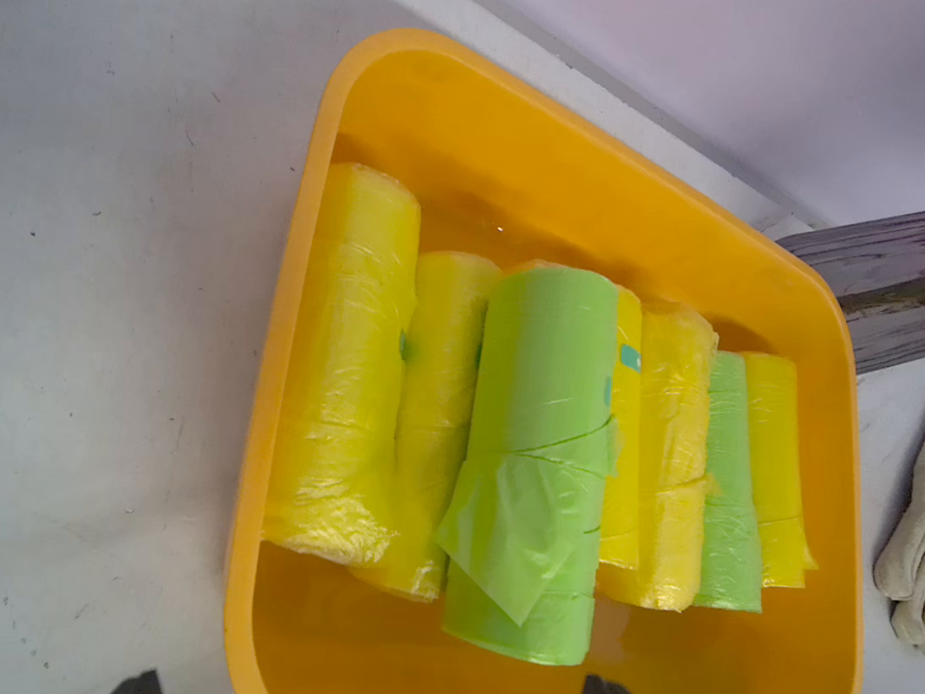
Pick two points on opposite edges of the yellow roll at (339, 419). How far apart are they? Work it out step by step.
True size ~ 13.3 cm
Opposite edges: (327, 558), (363, 166)
Size in pixels = sqrt((363 - 327)**2 + (558 - 166)**2) = 394 px
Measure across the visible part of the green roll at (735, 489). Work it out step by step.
True size ~ 12.7 cm
Opposite edges: (727, 609), (744, 364)
Size in pixels = sqrt((744 - 727)**2 + (609 - 364)**2) = 246 px
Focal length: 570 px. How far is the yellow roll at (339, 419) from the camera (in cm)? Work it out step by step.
Distance from the camera = focal length * true size / size in pixels = 570 * 13.3 / 394 = 19.2 cm
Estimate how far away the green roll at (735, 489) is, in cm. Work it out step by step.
Distance from the camera = focal length * true size / size in pixels = 570 * 12.7 / 246 = 29.4 cm
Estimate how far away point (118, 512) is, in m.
0.21
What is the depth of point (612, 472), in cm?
20.1
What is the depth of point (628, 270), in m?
0.34
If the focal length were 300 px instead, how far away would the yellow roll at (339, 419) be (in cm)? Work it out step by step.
Distance from the camera = focal length * true size / size in pixels = 300 * 13.3 / 394 = 10.1 cm
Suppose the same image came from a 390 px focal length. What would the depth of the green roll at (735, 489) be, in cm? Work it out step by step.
Distance from the camera = focal length * true size / size in pixels = 390 * 12.7 / 246 = 20.1 cm
